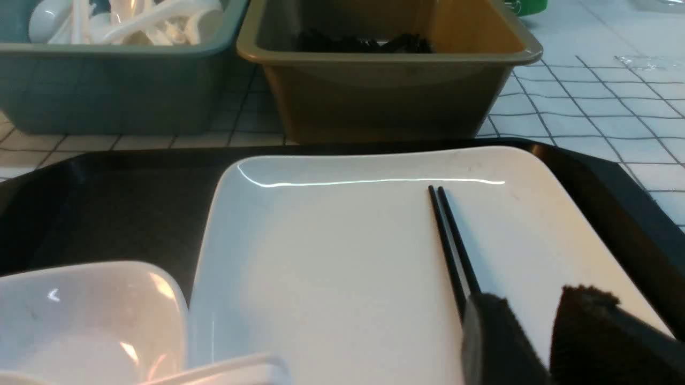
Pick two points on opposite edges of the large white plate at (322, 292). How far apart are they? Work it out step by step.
Actual size ≈ 25.9 cm
Edges: (195, 277), (615, 259)
Apparent size = sqrt((615 - 195)^2 + (277 - 259)^2) = 420 px
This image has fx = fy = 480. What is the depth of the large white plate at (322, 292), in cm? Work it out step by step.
Distance = focal length * actual size / apparent size = 480 * 25.9 / 420 = 29.6 cm
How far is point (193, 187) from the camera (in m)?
0.375
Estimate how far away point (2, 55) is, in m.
0.356
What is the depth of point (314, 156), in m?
0.368
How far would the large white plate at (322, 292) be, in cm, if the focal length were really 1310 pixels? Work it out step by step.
Distance = focal length * actual size / apparent size = 1310 * 25.9 / 420 = 80.8 cm
